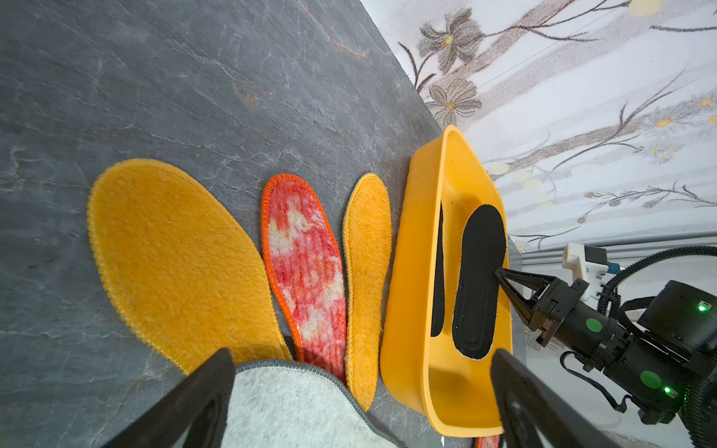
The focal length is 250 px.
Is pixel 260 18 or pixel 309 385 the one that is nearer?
pixel 309 385

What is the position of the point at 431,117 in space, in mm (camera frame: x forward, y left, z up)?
(478, -128, 184)

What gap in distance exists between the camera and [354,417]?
215mm

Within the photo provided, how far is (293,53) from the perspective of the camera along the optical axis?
0.258m

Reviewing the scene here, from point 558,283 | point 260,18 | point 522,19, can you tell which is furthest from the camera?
point 522,19

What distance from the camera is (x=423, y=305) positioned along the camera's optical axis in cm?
23.9

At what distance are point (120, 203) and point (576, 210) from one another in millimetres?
853

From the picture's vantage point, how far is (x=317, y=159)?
25.7 centimetres

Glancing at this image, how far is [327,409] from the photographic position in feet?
0.643

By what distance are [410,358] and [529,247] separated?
776 mm

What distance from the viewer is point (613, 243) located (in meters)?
0.702

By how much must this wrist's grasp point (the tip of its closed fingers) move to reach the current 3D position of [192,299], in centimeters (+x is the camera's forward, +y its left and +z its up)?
(6.2, 10.8, 0.4)

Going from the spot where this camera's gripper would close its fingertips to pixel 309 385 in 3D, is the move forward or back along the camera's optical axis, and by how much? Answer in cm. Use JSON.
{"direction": "forward", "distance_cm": 9.3}

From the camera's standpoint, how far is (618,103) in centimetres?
43.2

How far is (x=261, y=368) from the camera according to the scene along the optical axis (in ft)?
0.549

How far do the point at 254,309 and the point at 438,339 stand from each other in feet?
0.905

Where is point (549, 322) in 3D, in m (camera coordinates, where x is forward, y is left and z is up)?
(0.300, -0.222, -0.115)

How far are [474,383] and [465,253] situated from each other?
18.4 cm

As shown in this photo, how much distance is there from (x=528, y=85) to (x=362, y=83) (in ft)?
1.028

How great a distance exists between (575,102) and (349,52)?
41.3 centimetres

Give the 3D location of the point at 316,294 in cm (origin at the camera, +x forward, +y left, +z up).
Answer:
(22.3, 4.2, -6.1)

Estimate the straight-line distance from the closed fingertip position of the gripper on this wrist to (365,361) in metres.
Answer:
0.172

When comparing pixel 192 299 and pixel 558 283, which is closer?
pixel 192 299

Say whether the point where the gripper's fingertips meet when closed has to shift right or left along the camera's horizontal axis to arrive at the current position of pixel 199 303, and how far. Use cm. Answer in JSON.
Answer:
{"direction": "left", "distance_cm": 10.6}

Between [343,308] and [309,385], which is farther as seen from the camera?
[343,308]

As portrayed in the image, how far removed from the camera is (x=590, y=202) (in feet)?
2.020

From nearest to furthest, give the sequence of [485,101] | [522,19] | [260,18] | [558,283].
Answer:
[260,18], [558,283], [522,19], [485,101]
